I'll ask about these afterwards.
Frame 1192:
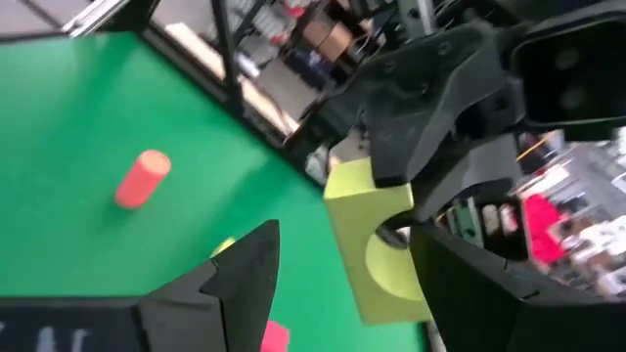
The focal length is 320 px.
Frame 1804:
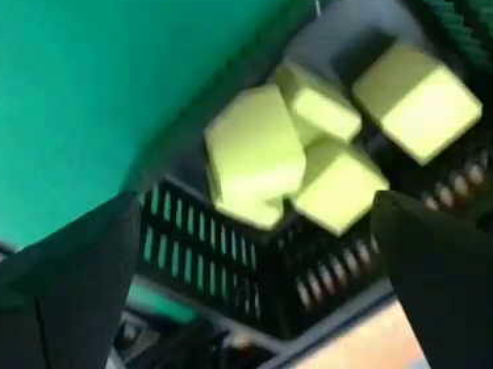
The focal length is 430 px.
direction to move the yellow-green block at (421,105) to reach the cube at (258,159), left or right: left
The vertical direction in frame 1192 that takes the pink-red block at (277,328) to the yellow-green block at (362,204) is up.
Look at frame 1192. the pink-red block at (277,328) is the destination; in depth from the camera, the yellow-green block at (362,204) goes farther
